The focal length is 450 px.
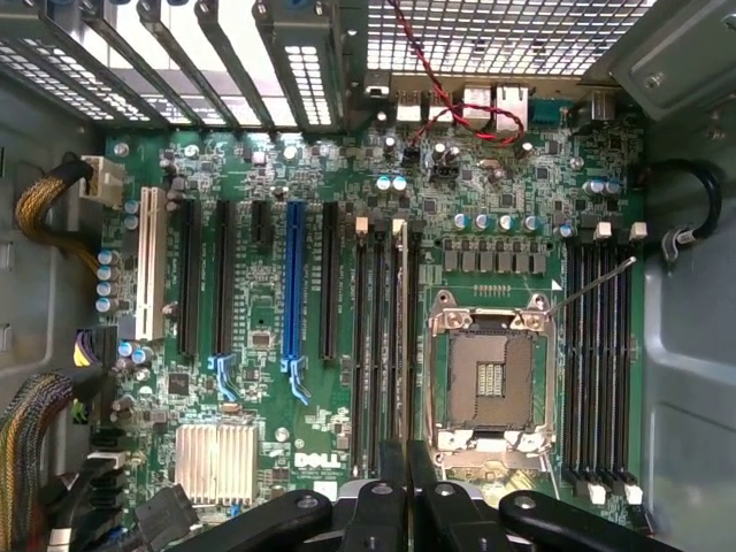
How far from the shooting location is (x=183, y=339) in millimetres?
258

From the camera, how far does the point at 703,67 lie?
17.9 cm

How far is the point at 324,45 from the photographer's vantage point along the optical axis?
0.172m

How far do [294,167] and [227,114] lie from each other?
47 millimetres

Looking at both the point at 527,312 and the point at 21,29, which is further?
the point at 527,312

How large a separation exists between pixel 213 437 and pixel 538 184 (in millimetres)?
241

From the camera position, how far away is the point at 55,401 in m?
0.190

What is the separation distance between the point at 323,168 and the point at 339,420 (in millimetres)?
149

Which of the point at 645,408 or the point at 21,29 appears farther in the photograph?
the point at 645,408

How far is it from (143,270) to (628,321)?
280 mm

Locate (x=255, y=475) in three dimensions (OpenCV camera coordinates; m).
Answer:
(-0.065, 0.113, 0.263)

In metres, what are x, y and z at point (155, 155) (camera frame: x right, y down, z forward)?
(-0.126, -0.075, 0.268)

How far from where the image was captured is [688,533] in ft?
0.753

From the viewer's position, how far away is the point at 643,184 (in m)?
0.266

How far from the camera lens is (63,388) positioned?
0.192 metres

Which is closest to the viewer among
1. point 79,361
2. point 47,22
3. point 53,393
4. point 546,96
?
point 47,22

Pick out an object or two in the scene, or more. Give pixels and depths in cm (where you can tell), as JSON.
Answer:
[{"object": "socket", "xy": [485, 381], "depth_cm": 26.6}, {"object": "ram", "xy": [401, 299]}]

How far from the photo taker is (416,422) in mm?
264
